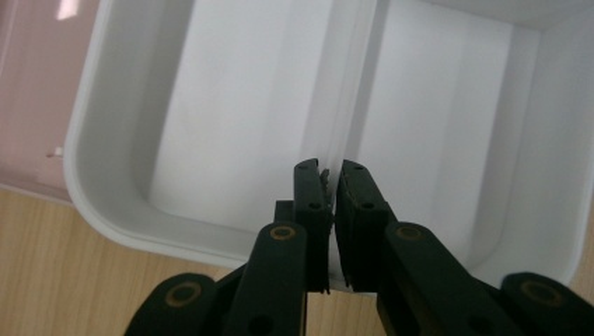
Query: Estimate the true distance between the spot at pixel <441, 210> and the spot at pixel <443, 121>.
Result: The distance separating the spot at pixel <441, 210> and the spot at pixel <443, 121> is roughly 0.054 m.
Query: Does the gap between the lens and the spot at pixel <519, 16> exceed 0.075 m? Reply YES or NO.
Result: YES.
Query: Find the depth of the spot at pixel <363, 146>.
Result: From the lens, the spot at pixel <363, 146> is about 0.180 m away.
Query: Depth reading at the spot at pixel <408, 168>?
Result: In this image, the depth of the spot at pixel <408, 168> is roughly 0.180 m.
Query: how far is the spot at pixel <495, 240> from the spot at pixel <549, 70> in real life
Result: A string stretched from the spot at pixel <549, 70> to the spot at pixel <495, 240> would measure 0.105 m.
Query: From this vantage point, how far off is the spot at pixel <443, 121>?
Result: The distance between the lens and the spot at pixel <443, 121> is 0.184 m.
